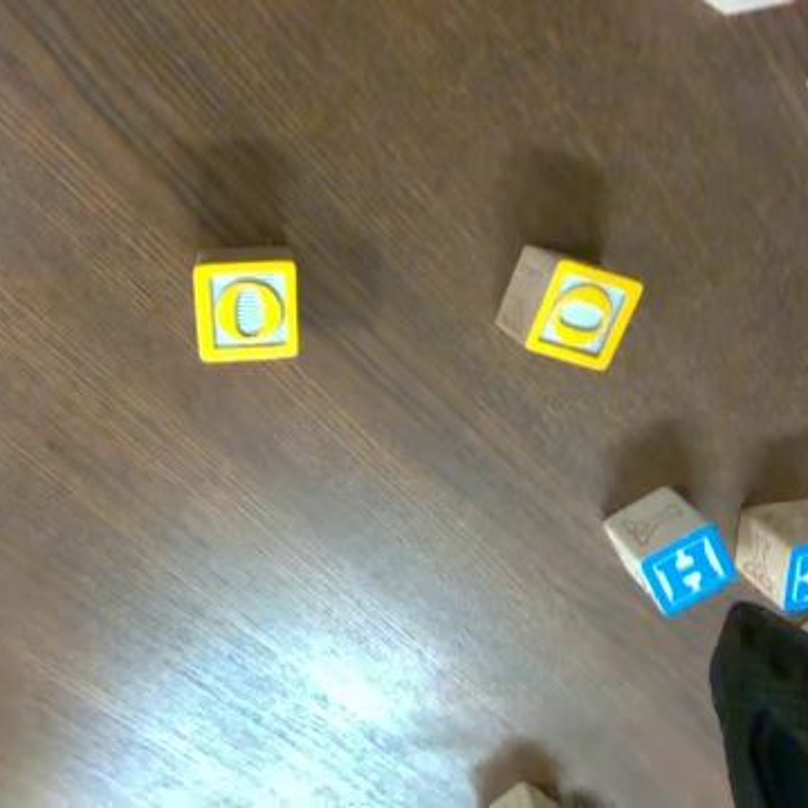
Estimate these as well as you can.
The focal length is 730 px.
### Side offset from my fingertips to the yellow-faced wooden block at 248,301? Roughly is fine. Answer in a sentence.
The lateral move that lines the hand up with the yellow-faced wooden block at 248,301 is 18 mm left.

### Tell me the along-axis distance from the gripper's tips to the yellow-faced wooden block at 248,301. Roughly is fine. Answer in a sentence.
Depth-wise, along the approach, the yellow-faced wooden block at 248,301 lies in front of the fingers by 140 mm.

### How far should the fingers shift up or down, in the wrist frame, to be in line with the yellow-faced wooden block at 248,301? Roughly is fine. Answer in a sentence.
The up/down move of the end effector in its own frame that lines it up with the yellow-faced wooden block at 248,301 is 4 mm up.

